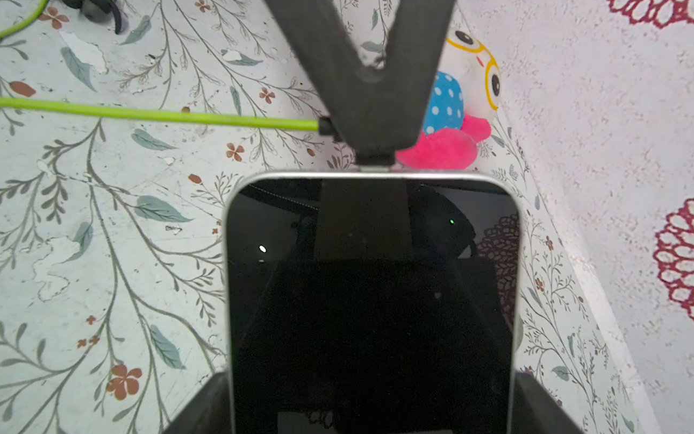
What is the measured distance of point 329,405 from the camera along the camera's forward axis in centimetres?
9.5

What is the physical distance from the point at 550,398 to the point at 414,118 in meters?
0.07

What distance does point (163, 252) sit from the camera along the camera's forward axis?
0.23 meters

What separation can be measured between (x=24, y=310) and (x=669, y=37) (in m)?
0.66

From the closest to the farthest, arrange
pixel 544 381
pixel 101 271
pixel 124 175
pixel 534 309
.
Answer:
pixel 101 271
pixel 124 175
pixel 544 381
pixel 534 309

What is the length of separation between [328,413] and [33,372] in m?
0.17

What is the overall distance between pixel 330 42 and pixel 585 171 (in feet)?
1.85

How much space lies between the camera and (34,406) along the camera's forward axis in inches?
7.21

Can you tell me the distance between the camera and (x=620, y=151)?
18.52 inches

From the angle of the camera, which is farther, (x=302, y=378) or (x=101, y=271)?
(x=101, y=271)

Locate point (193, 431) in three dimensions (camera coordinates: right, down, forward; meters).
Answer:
(-0.031, 0.041, 0.080)

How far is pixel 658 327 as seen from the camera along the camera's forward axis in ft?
1.53

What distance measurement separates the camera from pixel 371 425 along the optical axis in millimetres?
96

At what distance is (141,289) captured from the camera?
21.9 centimetres

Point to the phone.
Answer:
(372,321)

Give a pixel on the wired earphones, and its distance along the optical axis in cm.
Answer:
(85, 109), 23.3 cm

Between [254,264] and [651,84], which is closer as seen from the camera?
[254,264]

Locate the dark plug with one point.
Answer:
(324, 128)

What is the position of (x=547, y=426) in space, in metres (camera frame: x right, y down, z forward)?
(0.042, 0.041, 0.076)

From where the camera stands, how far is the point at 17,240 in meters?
0.20
